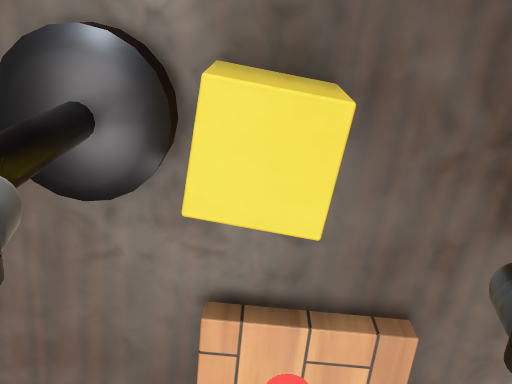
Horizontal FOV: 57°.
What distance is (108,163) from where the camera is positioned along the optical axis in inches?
11.31

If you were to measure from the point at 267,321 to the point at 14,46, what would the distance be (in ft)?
0.799

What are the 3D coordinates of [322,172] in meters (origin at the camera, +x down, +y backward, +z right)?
(-0.010, -0.252, 0.035)

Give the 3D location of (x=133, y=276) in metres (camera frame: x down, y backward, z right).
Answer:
(0.064, -0.358, -0.093)

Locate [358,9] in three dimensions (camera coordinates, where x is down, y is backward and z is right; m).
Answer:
(-0.111, -0.288, 0.063)

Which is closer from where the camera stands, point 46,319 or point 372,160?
point 372,160

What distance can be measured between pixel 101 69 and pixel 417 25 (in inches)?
7.53

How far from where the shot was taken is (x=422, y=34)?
0.959 feet

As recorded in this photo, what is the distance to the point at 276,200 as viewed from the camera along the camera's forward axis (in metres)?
0.258

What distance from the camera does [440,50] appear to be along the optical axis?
0.296 m

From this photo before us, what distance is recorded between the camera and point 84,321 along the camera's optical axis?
37.3cm

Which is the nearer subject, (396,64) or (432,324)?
(396,64)

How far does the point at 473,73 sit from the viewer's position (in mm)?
300

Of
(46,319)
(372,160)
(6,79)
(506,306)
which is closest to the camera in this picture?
(506,306)

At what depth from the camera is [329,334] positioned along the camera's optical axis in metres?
0.344

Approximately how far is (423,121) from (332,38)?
0.082 metres

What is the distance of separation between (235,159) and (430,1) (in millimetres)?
156

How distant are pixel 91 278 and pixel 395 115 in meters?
0.251

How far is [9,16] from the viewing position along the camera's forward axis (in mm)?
294

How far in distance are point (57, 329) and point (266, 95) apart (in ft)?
0.873

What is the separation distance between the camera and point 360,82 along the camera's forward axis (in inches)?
11.95

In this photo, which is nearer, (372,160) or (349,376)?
(372,160)

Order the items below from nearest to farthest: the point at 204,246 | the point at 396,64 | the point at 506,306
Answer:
1. the point at 506,306
2. the point at 396,64
3. the point at 204,246
